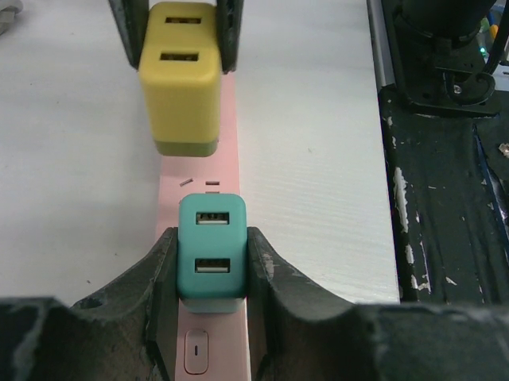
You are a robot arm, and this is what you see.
- Is the pink power strip over to the left of my hand? (yes/no)
- yes
- Tell me whether the pink power strip has to head closer to the camera or farther from the camera to reach the yellow plug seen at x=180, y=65.
- closer
- Is the end effector offset to the left relative to the yellow plug? (yes/no)
- no
